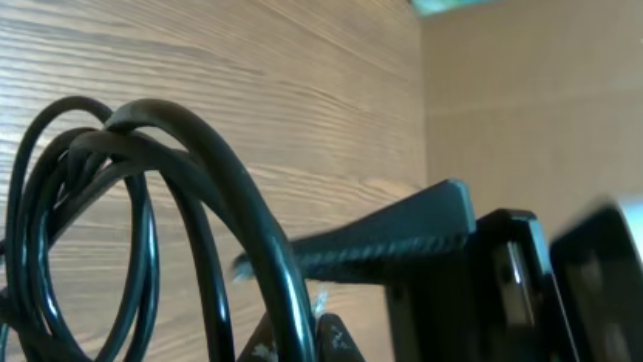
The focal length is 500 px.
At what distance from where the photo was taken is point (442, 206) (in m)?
0.170

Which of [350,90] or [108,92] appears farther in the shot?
[350,90]

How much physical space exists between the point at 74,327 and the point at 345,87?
521mm

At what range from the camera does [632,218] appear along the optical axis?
11.3 cm

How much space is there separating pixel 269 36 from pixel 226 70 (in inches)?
3.92

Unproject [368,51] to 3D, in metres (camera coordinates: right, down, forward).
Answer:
(0.081, -0.223, 0.860)

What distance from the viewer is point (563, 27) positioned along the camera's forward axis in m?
0.897

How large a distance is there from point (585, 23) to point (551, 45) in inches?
2.51

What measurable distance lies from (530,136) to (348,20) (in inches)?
15.56

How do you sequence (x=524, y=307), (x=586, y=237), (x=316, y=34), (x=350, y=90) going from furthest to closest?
(x=350, y=90)
(x=316, y=34)
(x=524, y=307)
(x=586, y=237)

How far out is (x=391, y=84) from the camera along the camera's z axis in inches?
36.46

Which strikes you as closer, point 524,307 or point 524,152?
point 524,307

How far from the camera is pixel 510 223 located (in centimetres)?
17.9

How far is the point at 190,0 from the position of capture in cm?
53.8

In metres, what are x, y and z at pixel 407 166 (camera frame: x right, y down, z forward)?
(0.162, -0.029, 0.955)

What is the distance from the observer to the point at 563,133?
884 millimetres

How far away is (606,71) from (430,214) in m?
0.839

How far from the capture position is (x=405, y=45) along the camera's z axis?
981 mm

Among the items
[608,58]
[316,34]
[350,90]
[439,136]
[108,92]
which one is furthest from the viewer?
[439,136]

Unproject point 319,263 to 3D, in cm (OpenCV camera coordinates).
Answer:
(-0.1, 2.6, 16.3)

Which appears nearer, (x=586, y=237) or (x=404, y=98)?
(x=586, y=237)

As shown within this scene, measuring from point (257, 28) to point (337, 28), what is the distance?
0.631 feet

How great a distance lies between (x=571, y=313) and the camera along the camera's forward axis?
5.52 inches
